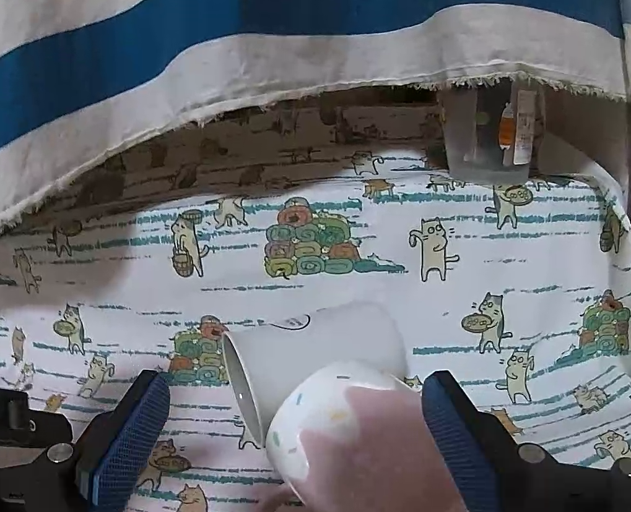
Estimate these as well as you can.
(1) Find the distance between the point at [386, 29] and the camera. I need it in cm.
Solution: About 27 cm
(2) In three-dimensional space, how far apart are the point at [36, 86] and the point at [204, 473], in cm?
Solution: About 29 cm
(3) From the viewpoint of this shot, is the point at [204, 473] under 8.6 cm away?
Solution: No
